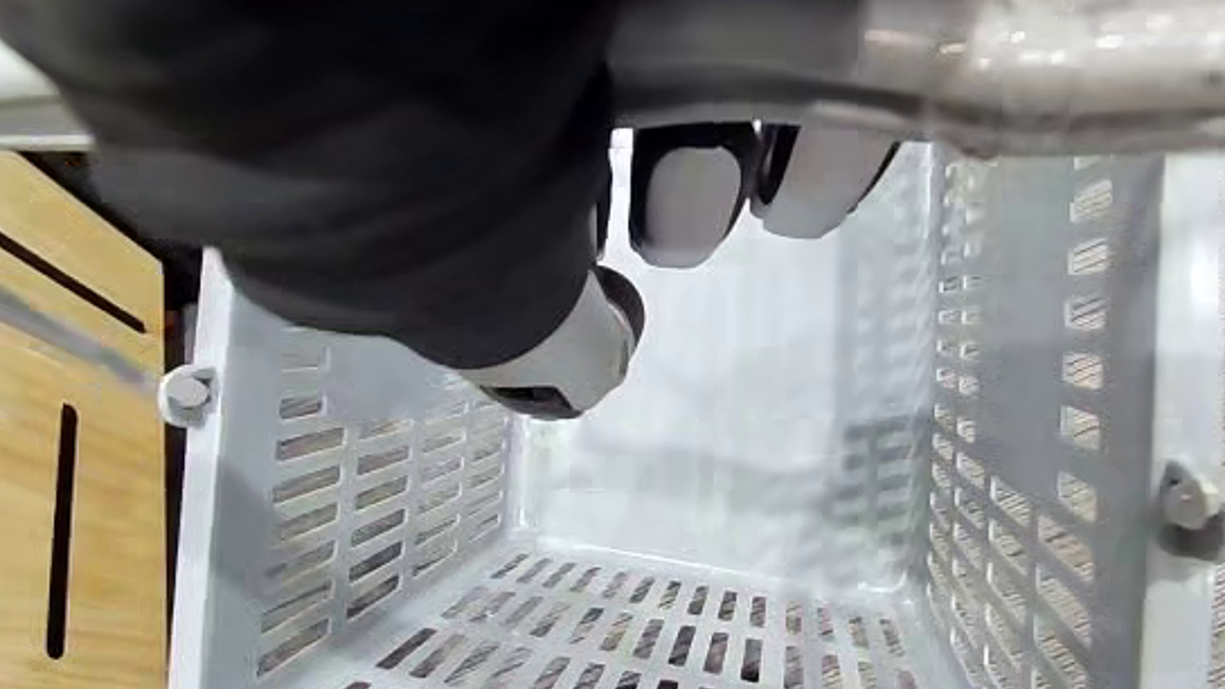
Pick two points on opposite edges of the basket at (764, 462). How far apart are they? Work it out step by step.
Actual span ≈ 25.6 cm
Opposite edges: (188, 462), (1214, 462)
Span in pixels = 1214 − 188 = 1026 px
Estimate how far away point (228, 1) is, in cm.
4.2
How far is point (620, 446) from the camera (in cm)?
36.4
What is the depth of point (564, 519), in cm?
37.2
